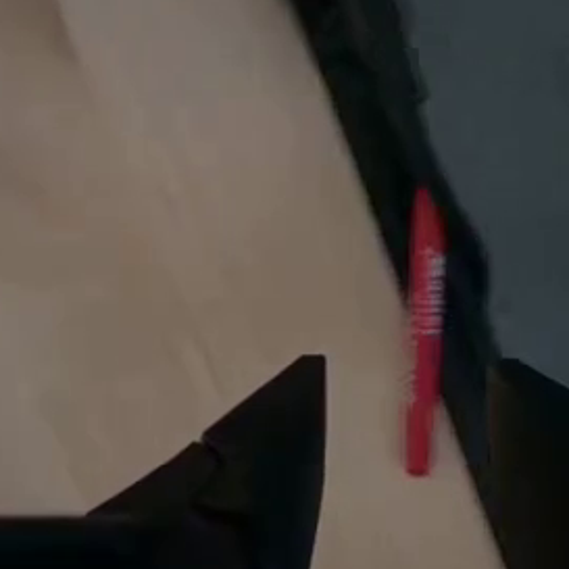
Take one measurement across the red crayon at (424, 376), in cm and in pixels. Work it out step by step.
Real size: about 8.4 cm
Endpoints: (421, 476), (430, 193)
Size in the image = sqrt((430 - 421)^2 + (476 - 193)^2) = 283 px
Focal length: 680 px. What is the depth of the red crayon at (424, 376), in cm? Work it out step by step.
Distance = focal length * real size / size in the image = 680 * 8.4 / 283 = 20.2 cm
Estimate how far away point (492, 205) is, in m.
0.196
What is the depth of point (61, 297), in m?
0.190
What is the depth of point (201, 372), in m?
0.195
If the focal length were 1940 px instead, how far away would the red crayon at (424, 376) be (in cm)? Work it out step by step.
Distance = focal length * real size / size in the image = 1940 * 8.4 / 283 = 57.6 cm
